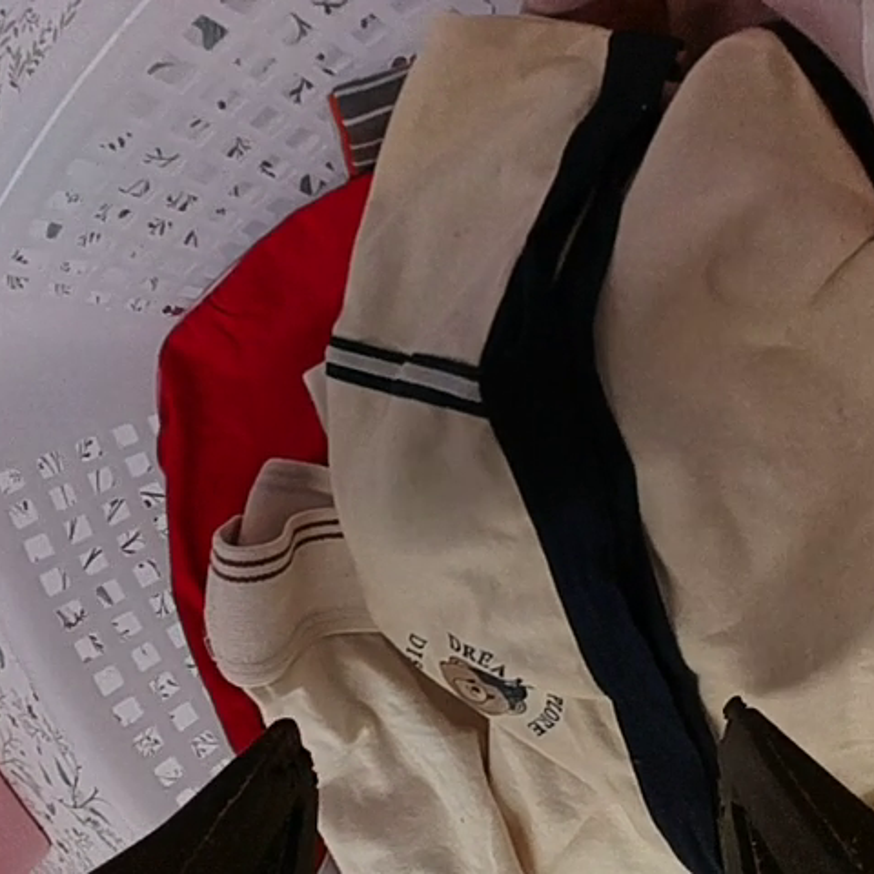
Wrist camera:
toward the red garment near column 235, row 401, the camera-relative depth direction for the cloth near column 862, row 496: farther
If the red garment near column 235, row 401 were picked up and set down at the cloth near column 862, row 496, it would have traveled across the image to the right.
